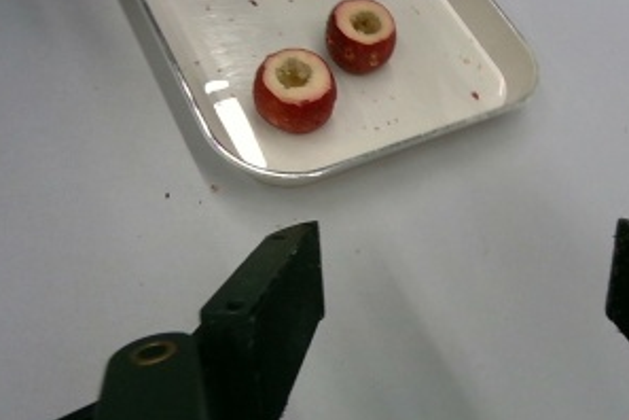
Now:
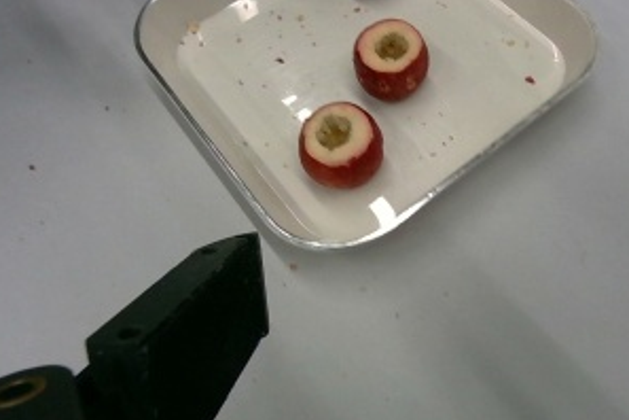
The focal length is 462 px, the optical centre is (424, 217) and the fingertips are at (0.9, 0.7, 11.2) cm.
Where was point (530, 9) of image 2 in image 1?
[488, 40]
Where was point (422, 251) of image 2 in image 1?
[344, 207]
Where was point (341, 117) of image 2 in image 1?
[304, 64]
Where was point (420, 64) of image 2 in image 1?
[387, 46]
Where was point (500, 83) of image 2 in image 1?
[450, 90]
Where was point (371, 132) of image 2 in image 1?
[329, 85]
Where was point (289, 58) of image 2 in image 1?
[262, 3]
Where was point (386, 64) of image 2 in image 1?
[357, 35]
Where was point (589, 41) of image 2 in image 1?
[531, 78]
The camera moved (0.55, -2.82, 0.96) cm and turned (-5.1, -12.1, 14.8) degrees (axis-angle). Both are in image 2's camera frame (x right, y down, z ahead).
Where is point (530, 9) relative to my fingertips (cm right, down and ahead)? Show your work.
Same point in image 1: (488, 40)
Lens distortion: small
With the camera's turn undone = (488, 40) rotated by (5.1, 12.1, -14.8) degrees = (537, -42)
Disparity in y = -42 - 9 = -51 px
Pixels from centre = -42 - 217 = -259 px
Depth = (focal length * move down - pixels from centre * move ahead) / disparity = (462 * (-2.82) - (-259) * 0.96) / (-51) = (-1302.84 - (-248.64)) / (-51) = -1054.2 / (-51) = 20.7 cm
Right of the camera = (x - centre x) * depth / focal length = (530 - 424) * 20.7 / 462 = 4.7 cm
Down from the camera = (y - centre y) * depth / focal length = (9 - 217) * 20.7 / 462 = -9.3 cm
Offset = (right, down, depth) - fingertips = (4.7, -9.3, 20.7) - (0.9, 0.7, 11.2) = (3.8, -10.0, 9.5) cm
Would closing now pinch that exact spot? no
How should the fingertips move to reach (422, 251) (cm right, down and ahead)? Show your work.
Same point in image 1: (344, 207)
Lens distortion: small
With the camera's turn undone = (344, 207) rotated by (5.1, 12.1, -14.8) degrees = (436, 175)
Disparity in y = 175 - 251 = -76 px
Pixels from centre = 175 - 217 = -42 px
Depth = (focal length * move down - pixels from centre * move ahead) / disparity = (462 * (-2.82) - (-42) * 0.96) / (-76) = (-1302.84 - (-40.32)) / (-76) = -1262.52 / (-76) = 16.6 cm
Right of the camera = (x - centre x) * depth / focal length = (422 - 424) * 16.6 / 462 = -0.1 cm
Down from the camera = (y - centre y) * depth / focal length = (251 - 217) * 16.6 / 462 = 1.2 cm
Offset = (right, down, depth) - fingertips = (-0.1, 1.2, 16.6) - (0.9, 0.7, 11.2) = (-1.0, 0.5, 5.4) cm
Would closing now pinch that exact spot? no
